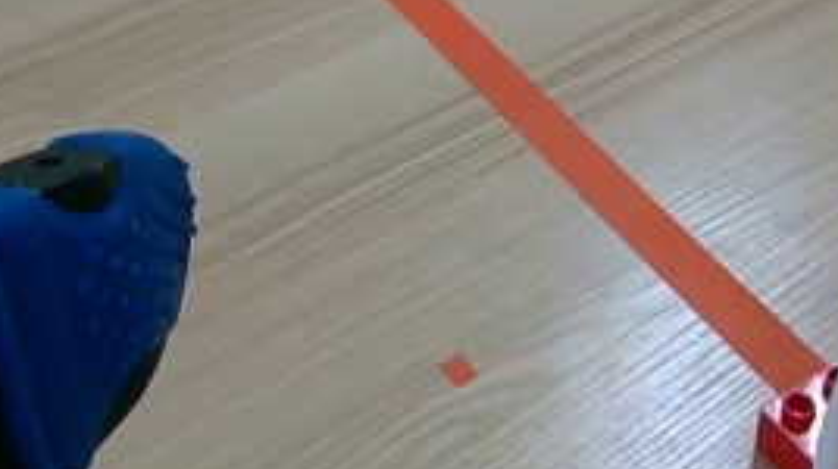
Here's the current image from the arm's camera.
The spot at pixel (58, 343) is 9.5 inches above the table.
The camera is 12.6 inches above the table.
